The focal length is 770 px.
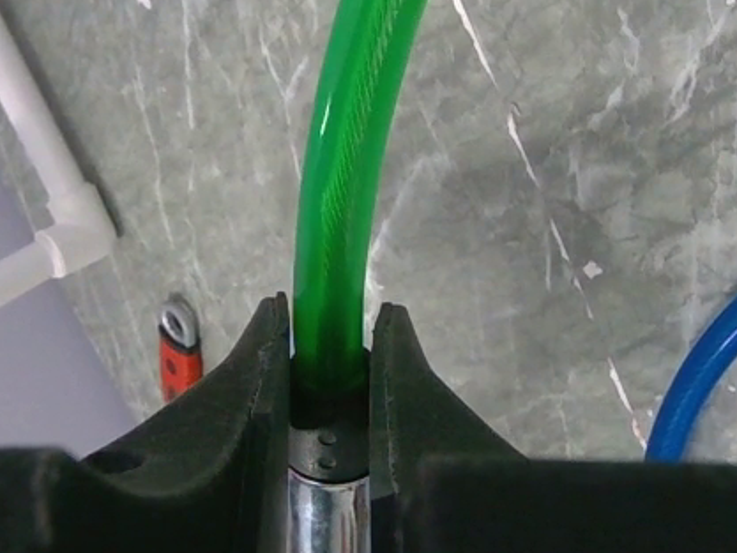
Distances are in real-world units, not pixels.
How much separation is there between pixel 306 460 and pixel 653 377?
0.182m

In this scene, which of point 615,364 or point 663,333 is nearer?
point 663,333

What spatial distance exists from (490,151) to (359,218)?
0.553 feet

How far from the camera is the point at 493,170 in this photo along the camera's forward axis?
11.20 inches

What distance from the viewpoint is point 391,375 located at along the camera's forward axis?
0.103 metres

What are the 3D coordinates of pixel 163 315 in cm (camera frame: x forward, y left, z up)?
(52.1, 13.8, -2.6)

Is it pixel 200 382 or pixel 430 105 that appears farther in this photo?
pixel 430 105

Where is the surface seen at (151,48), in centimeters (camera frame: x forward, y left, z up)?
(39.5, 11.4, 12.0)

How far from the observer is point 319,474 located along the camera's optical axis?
143mm

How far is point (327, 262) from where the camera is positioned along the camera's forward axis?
0.125 meters

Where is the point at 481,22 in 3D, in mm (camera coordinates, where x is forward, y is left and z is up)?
(256, -39, 87)

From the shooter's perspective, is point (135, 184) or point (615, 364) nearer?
point (615, 364)

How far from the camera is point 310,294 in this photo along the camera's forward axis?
5.04 inches

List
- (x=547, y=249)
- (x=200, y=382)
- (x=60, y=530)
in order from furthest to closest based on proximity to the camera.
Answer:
(x=547, y=249), (x=200, y=382), (x=60, y=530)

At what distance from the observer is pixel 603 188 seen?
0.842 ft

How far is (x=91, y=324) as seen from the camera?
2.138 feet

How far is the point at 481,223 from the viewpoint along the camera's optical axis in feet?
0.987

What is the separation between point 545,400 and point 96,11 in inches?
12.34

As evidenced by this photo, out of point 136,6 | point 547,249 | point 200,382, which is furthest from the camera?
point 136,6

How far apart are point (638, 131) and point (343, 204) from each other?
0.151 meters

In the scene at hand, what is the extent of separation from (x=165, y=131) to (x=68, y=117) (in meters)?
0.114

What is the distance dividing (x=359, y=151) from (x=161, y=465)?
60 millimetres

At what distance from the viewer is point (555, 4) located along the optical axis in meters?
0.235
